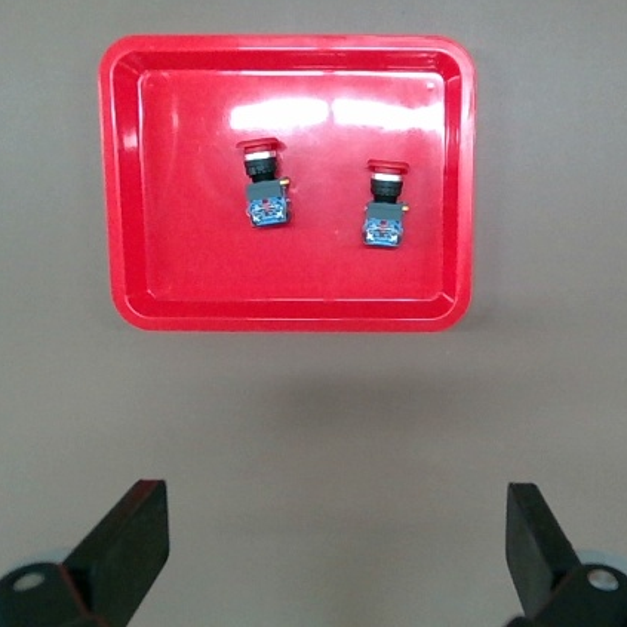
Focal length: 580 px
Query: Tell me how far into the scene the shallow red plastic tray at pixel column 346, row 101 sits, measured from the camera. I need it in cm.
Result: 53.1
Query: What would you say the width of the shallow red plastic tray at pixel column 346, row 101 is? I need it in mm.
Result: 330
